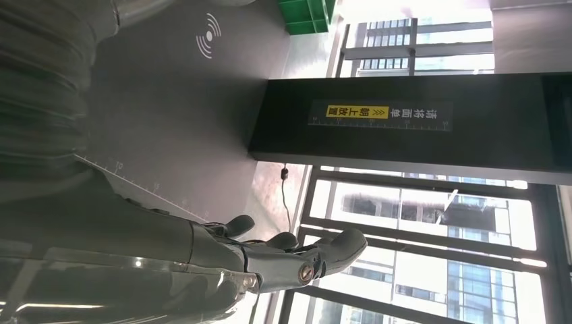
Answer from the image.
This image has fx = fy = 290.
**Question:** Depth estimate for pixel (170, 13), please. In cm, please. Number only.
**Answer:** 28

